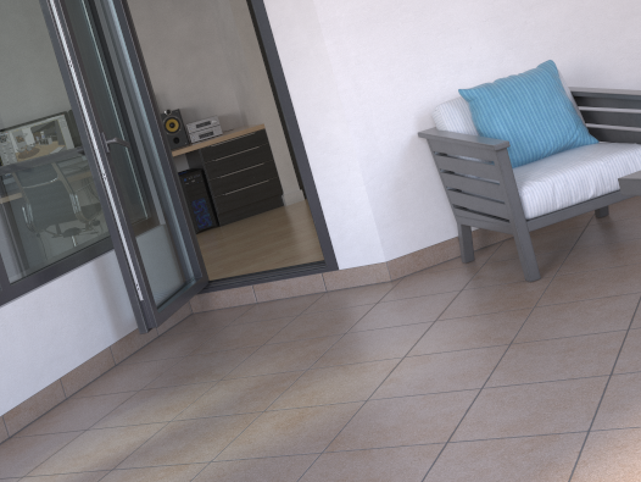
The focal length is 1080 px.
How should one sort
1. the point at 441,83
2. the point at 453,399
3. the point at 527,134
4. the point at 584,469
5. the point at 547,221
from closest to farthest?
the point at 584,469
the point at 453,399
the point at 547,221
the point at 527,134
the point at 441,83

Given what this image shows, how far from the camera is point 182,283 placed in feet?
17.9

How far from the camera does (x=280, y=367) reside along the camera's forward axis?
4.32 metres

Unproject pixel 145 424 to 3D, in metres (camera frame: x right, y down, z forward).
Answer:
(-0.66, 0.69, 4.07)

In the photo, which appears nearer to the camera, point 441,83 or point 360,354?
point 360,354

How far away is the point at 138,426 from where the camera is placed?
13.3ft

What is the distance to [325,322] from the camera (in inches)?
190

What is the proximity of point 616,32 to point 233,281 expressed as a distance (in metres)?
2.33

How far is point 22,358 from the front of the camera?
452 centimetres

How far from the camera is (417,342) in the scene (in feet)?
13.7

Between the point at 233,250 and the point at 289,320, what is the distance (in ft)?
9.79

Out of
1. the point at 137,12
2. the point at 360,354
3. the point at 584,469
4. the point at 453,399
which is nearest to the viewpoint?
the point at 584,469

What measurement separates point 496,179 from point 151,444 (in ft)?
5.91

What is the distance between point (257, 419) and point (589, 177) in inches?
70.8

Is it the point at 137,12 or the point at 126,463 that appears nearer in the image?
the point at 126,463

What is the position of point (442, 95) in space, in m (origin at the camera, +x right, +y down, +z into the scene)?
(0.59, -0.70, 5.28)

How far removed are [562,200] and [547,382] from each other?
4.42 feet

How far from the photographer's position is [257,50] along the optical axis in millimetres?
9331

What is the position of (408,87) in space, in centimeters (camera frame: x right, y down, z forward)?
(42, -74, 521)

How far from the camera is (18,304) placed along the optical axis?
455cm

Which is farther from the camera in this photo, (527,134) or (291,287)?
(291,287)

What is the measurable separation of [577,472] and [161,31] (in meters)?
7.56

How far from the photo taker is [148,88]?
214 inches
